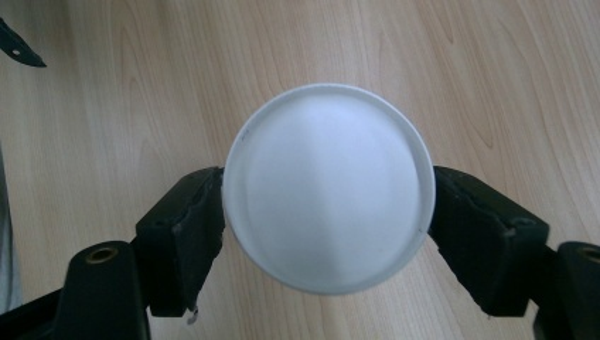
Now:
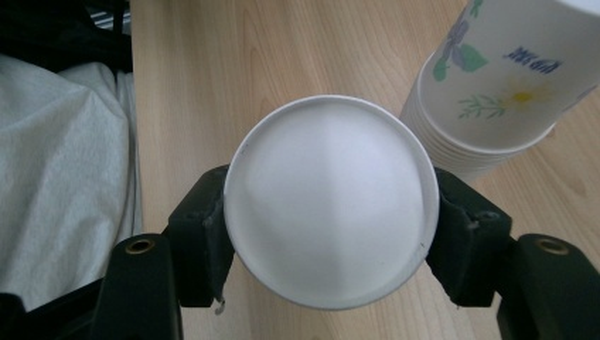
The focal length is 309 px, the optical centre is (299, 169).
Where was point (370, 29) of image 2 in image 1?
[258, 59]
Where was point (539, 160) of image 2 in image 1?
hidden
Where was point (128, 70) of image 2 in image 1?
out of view
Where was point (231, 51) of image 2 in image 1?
[107, 81]
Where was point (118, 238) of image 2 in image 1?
out of view
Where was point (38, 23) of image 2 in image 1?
out of view
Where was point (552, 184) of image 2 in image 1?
hidden
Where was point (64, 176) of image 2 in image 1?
out of view
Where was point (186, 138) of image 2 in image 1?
[61, 184]
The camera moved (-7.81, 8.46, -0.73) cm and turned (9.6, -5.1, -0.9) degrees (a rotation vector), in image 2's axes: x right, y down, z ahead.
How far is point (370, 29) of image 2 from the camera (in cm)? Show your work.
In image 1: (258, 59)
Lens distortion: small
Without the rotation = (258, 59) rotated by (-9.6, 5.1, 0.9) degrees = (288, 115)
Disparity in y = 115 − 29 = 86 px
Pixels from centre = 115 − 169 = -54 px
Depth = (focal length × move down − pixels from centre × move ahead) ÷ disparity = (309 × 8.46 − (-54) × (-0.73)) ÷ 86 = (2614.14 − 39.42) ÷ 86 = 2574.72 ÷ 86 = 29.9 cm
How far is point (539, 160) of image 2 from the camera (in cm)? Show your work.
In image 1: hidden, so can't triangulate
Depth ≈ 24.5 cm
